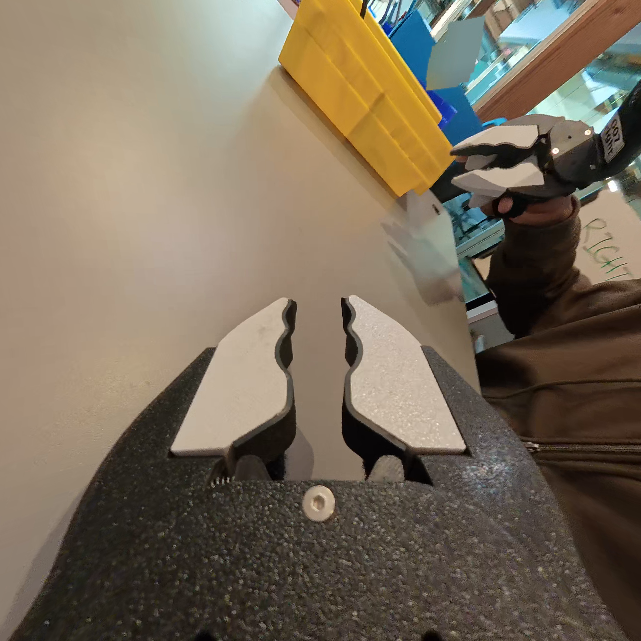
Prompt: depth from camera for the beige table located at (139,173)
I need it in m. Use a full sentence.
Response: The camera sees the beige table located at (139,173) at a depth of 0.162 metres.

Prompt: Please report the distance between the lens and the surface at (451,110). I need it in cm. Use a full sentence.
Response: The distance from the camera to the surface at (451,110) is 59.9 centimetres.

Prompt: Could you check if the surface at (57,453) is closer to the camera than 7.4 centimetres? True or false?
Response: False

